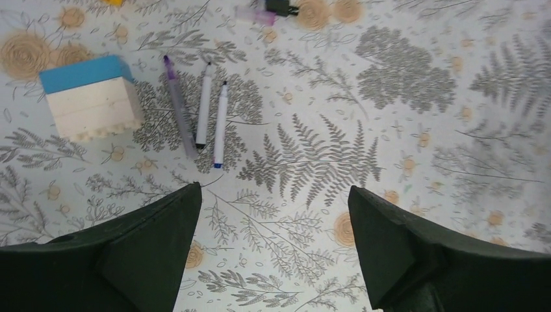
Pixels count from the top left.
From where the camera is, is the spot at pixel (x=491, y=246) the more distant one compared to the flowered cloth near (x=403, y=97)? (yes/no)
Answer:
No.
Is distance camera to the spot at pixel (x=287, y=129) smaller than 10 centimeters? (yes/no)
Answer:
No.
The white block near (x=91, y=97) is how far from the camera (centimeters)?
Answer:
23.7 centimeters.
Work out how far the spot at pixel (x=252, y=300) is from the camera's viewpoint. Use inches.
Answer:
11.6 inches.
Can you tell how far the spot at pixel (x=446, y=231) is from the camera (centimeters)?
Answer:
8.8 centimeters.
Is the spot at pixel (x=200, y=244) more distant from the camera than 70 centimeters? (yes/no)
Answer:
No.
